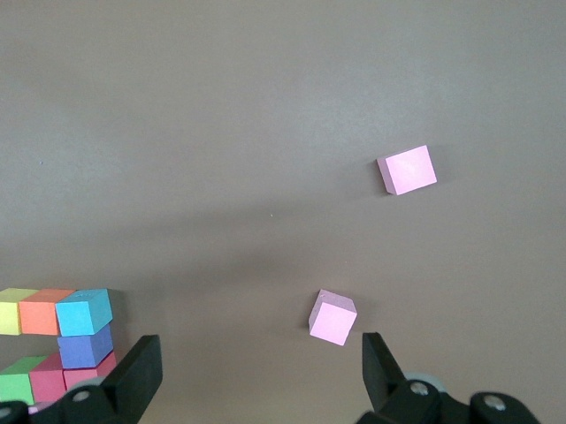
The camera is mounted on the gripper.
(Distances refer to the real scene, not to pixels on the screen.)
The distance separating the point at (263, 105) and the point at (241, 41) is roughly 4.2 in.
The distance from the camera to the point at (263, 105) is 22.2 in.
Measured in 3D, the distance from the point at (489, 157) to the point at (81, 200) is 27.6 in.
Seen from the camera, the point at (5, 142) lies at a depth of 23.4 in.
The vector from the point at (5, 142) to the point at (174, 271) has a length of 14.6 in.
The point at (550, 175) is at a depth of 21.9 in.
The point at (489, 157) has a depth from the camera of 21.9 in.
